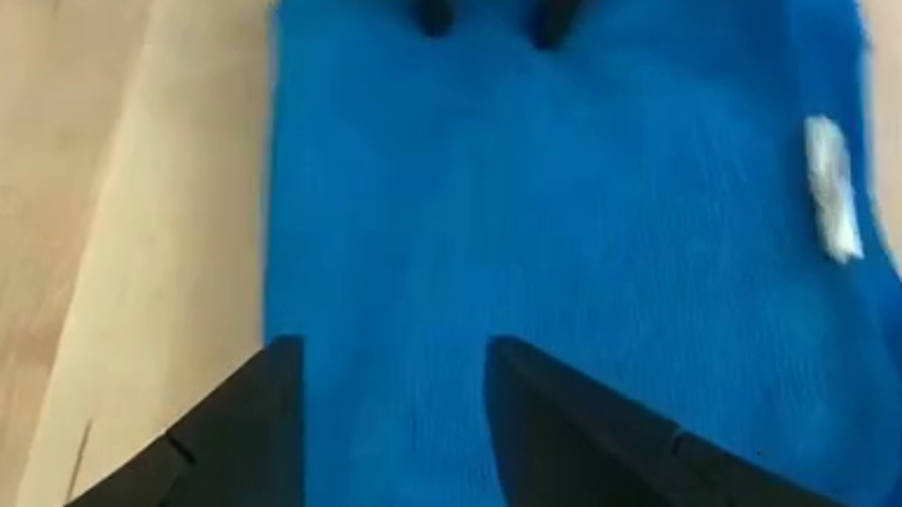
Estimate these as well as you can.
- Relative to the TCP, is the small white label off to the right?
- Yes.
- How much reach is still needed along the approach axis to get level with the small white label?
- ~0.080 metres.
